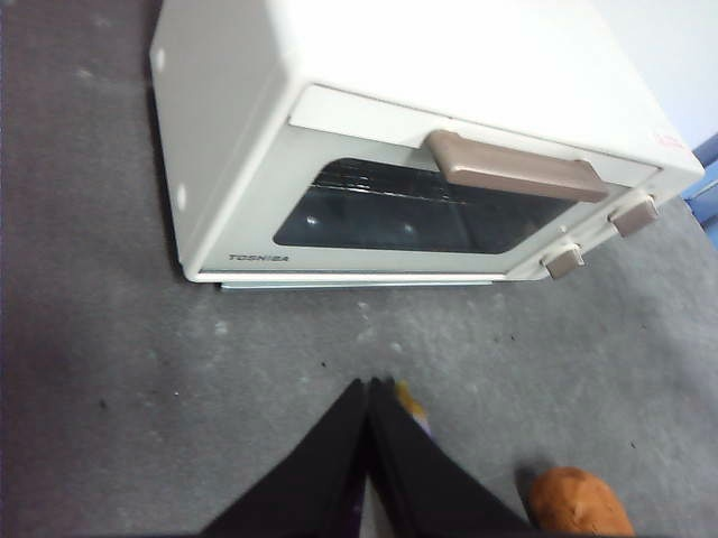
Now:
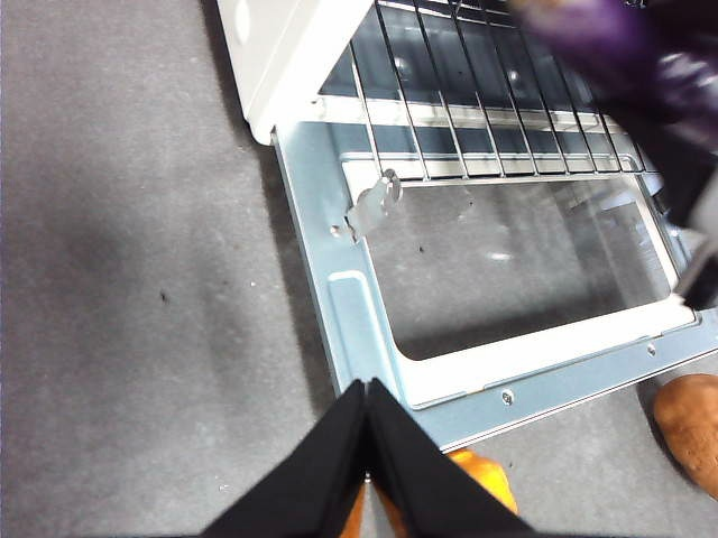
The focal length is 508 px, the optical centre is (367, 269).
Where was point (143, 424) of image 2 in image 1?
[74, 507]
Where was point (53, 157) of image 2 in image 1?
[26, 296]
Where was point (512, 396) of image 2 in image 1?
hidden
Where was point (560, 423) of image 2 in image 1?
hidden
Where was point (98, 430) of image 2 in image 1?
[38, 511]
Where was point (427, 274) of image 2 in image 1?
[327, 383]
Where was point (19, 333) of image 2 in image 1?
out of view
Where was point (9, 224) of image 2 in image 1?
out of view
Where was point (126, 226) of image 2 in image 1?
[77, 348]
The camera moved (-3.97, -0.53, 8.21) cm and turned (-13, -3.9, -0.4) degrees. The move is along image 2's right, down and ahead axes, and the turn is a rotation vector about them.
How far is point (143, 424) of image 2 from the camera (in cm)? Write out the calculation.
Match in image 1: (74, 507)
Lens distortion: small
Without the rotation = (74, 507) rotated by (13, 3.9, 0.4) degrees = (136, 371)
Parallax in y = 371 - 424 = -53 px
Pixels from centre = 371 - 269 = 102 px
Depth = (focal length · move down - pixels from centre · move ahead) / parallax = (508 · (-0.53) - 102 · 8.21) / (-53) = (-269.24 - 837.42) / (-53) = -1106.66 / (-53) = 20.9 cm
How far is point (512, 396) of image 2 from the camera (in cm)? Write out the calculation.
Match in image 1: hidden, so can't triangulate
Estimated depth ≈ 25.2 cm
